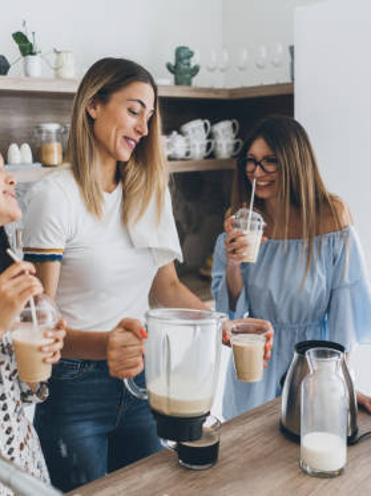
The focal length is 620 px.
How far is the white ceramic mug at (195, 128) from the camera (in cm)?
337.5
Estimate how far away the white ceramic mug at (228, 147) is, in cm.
348.2
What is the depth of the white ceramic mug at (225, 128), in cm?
347.3
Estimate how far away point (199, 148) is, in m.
3.371
